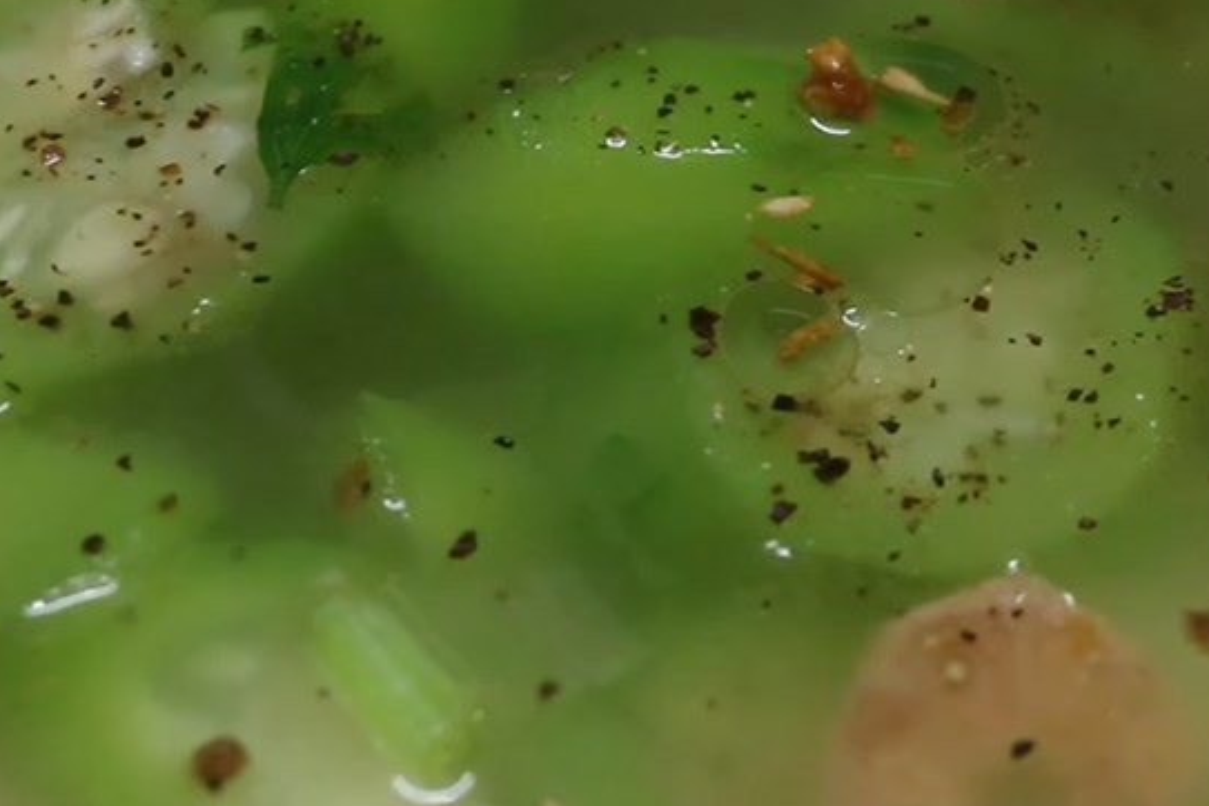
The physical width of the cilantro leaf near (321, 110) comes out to 1 centimetre.
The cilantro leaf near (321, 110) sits 27 centimetres from the camera.
